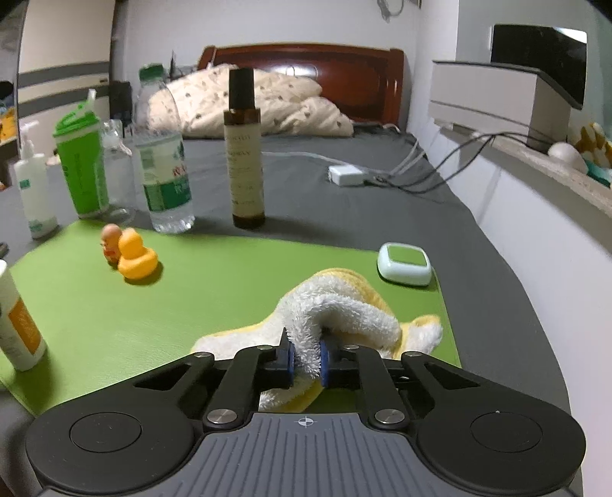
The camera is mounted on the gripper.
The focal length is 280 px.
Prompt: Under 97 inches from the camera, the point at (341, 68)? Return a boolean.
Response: true

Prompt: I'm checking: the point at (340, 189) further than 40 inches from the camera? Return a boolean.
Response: false

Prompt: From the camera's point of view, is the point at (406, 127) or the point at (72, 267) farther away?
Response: the point at (406, 127)

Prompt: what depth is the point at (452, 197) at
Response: 20.4 inches

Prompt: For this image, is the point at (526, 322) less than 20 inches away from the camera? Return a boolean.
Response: true

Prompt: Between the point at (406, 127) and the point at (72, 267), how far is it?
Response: 75.3 inches

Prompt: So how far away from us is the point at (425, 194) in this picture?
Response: 19.9 inches

